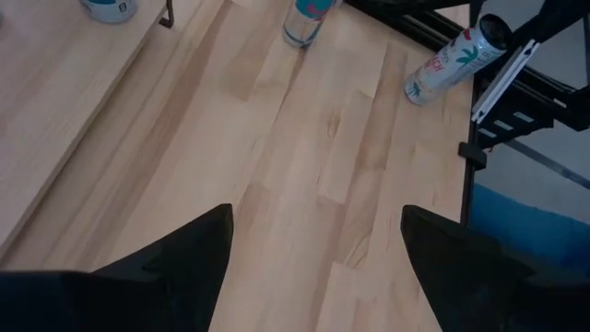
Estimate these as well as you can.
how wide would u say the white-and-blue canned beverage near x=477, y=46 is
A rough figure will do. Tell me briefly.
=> To grasp the white-and-blue canned beverage near x=477, y=46, the gripper must open about 5 cm.
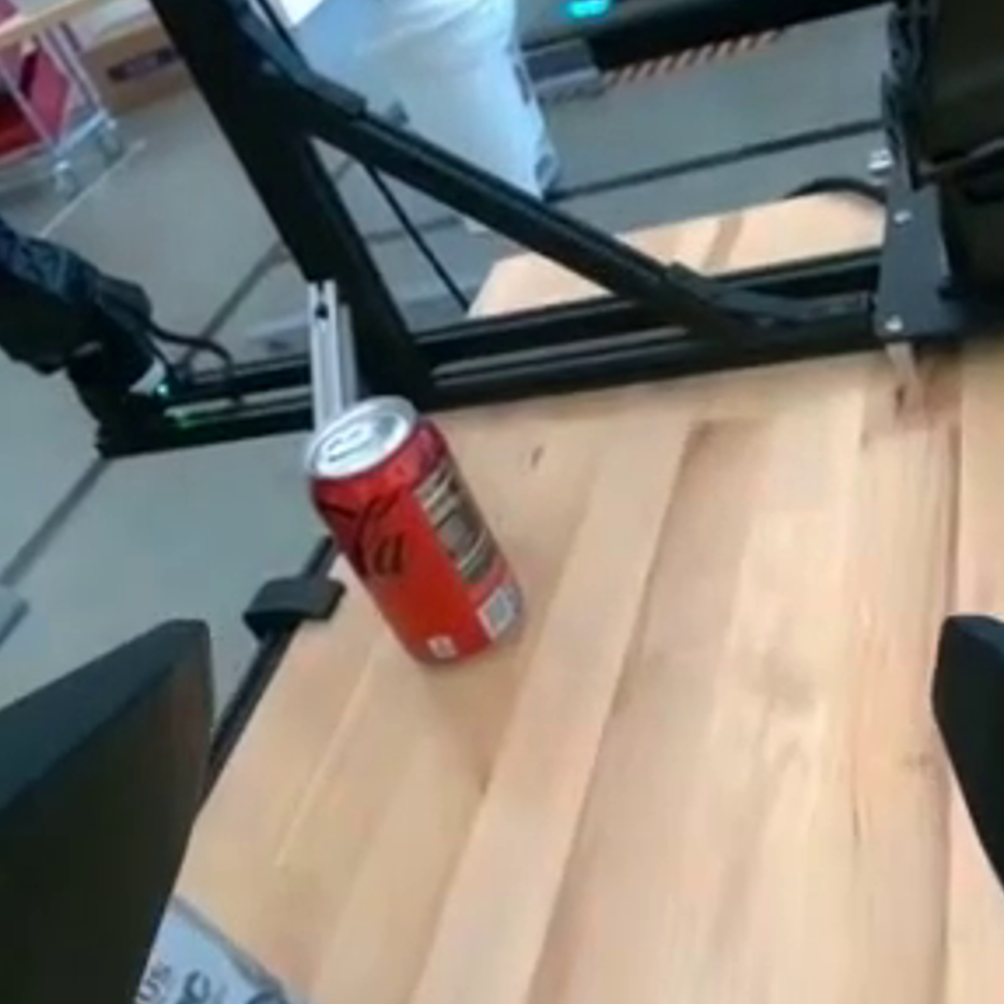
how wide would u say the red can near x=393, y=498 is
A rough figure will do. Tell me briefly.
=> To grasp the red can near x=393, y=498, the gripper must open about 6 cm.
